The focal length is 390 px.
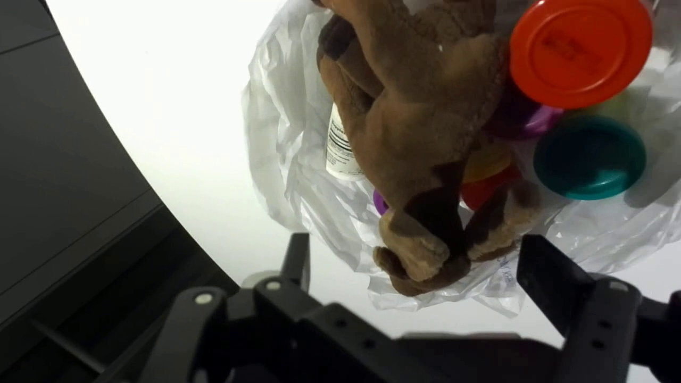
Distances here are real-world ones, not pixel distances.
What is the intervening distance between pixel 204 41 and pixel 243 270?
1.346ft

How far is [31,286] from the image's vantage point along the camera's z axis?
1.806m

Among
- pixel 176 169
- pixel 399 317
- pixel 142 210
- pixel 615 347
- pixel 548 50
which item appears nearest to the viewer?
pixel 615 347

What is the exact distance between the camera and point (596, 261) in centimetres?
24.3

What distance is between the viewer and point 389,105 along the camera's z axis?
181 millimetres

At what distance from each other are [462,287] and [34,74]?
230.1 cm

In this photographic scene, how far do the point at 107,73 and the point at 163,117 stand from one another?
0.098 meters

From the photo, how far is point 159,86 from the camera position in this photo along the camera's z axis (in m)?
0.475

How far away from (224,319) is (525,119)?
0.197 meters

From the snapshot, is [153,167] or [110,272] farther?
[110,272]

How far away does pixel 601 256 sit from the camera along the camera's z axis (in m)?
0.240

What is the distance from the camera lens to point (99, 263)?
2019 mm

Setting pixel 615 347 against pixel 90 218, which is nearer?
pixel 615 347

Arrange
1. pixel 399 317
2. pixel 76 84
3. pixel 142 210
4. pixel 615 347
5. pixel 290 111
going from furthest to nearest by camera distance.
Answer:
pixel 142 210, pixel 76 84, pixel 399 317, pixel 290 111, pixel 615 347

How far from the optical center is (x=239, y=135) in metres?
0.452

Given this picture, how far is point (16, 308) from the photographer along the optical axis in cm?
176.0

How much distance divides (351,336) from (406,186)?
0.121 metres

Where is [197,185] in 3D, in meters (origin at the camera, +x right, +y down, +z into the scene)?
(-0.215, -0.013, 0.580)

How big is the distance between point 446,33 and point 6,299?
7.405 feet

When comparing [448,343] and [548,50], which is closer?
[448,343]

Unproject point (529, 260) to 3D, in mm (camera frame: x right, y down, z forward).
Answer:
(72, 26, 149)

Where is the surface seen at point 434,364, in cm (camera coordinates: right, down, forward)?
(2.1, 3.8, 8.7)

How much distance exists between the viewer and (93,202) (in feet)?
6.666
